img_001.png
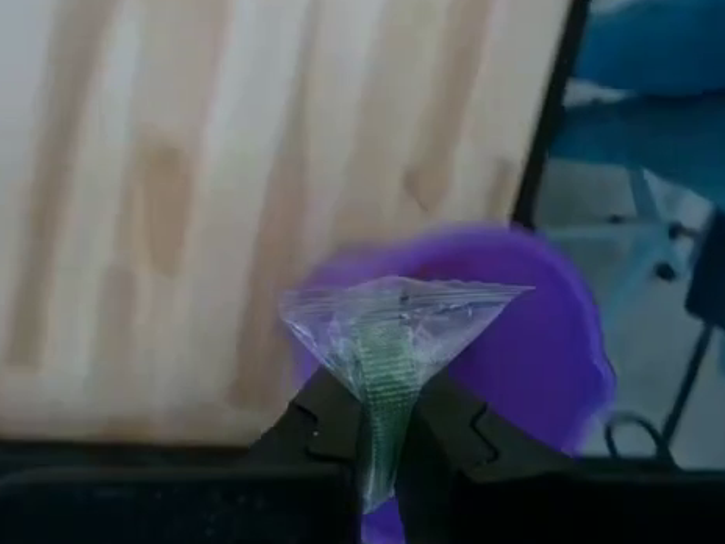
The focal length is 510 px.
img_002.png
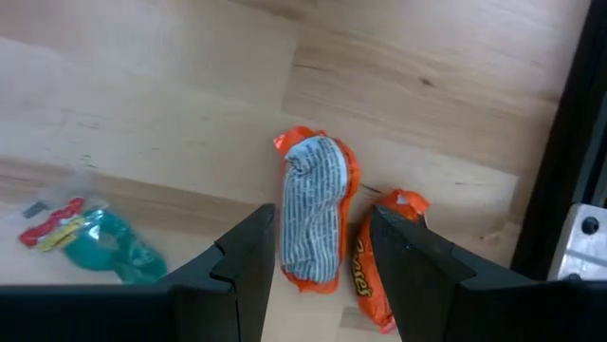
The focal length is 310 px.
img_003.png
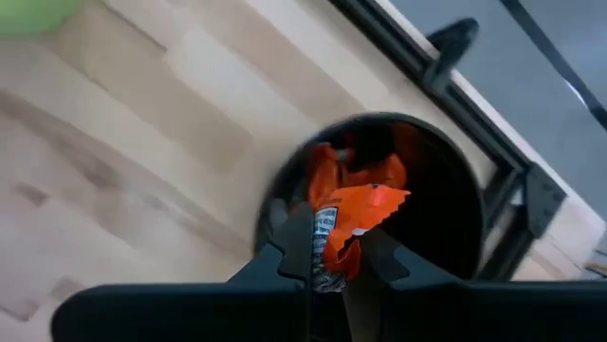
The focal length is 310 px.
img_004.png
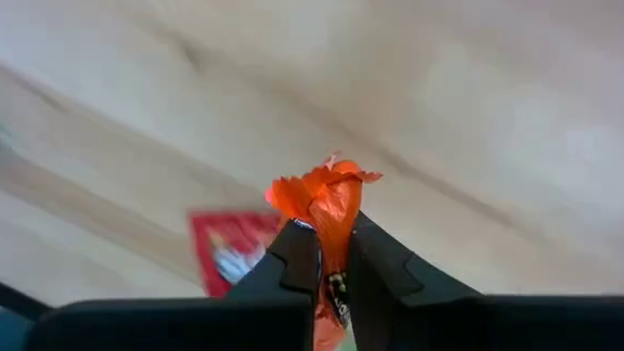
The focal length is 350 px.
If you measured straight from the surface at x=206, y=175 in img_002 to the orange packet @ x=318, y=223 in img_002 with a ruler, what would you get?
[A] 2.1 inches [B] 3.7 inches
[A]
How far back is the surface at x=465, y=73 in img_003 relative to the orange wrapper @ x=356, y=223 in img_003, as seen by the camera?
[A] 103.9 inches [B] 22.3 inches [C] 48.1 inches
[C]
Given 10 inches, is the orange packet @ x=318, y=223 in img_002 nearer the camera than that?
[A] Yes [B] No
[A]
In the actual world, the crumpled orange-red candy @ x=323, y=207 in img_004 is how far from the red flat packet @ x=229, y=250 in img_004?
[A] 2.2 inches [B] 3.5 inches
[B]
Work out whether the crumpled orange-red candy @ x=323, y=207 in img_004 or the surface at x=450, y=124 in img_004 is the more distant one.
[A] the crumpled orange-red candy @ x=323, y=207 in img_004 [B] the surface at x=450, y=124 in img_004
[B]
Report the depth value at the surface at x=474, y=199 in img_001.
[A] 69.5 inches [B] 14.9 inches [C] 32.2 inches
[B]
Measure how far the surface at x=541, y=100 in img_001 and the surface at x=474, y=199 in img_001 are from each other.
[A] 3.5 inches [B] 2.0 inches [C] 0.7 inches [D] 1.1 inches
[A]
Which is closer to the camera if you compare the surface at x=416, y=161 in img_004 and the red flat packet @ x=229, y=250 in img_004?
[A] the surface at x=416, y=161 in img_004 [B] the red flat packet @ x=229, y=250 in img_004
[A]
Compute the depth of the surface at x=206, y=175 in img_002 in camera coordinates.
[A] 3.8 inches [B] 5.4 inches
[B]
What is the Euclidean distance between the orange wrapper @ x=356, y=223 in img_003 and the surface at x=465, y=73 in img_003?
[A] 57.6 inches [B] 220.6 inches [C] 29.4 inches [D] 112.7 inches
[A]
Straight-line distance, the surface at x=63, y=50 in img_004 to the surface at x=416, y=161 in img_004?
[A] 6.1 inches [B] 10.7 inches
[A]
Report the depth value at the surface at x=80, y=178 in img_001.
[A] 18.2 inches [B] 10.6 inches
[B]
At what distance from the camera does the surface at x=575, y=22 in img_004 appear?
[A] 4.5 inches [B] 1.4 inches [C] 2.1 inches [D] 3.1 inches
[A]
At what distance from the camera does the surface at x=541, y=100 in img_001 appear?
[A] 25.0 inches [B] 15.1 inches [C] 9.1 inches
[B]
